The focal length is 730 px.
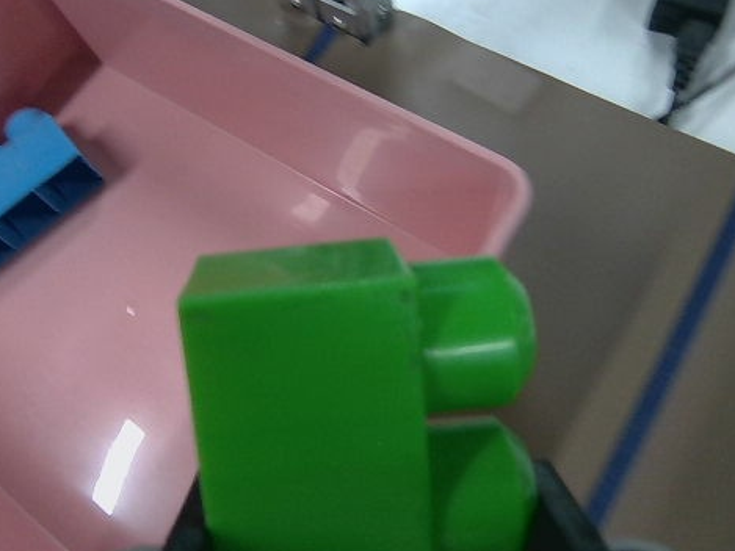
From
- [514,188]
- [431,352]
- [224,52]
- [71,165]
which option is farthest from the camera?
[71,165]

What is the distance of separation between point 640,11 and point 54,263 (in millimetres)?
374

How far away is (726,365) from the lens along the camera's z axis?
30.1cm

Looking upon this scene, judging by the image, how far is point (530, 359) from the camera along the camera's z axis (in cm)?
13.1

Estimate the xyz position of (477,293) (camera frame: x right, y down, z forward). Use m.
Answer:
(0.019, 0.003, 0.132)

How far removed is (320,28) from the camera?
1.315 ft

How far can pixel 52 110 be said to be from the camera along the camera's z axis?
0.411 m

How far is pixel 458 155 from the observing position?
24.1 cm

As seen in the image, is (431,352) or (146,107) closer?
(431,352)

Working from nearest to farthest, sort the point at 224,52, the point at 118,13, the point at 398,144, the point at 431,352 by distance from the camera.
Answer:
1. the point at 431,352
2. the point at 398,144
3. the point at 224,52
4. the point at 118,13

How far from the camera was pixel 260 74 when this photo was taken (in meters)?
0.285

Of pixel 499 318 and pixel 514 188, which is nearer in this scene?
pixel 499 318

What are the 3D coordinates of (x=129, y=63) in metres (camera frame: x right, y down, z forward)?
(-0.131, -0.117, 0.388)

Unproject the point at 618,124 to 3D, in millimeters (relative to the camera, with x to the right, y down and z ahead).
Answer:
(117, -71, 346)

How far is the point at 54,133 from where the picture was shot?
362 millimetres

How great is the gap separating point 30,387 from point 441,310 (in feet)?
0.938

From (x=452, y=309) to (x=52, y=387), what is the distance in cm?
27.8

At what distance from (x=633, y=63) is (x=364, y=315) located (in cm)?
37.7

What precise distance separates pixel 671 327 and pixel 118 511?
9.78 inches

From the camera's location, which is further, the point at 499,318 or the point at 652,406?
the point at 652,406

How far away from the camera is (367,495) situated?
125 millimetres

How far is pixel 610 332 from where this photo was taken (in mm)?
313
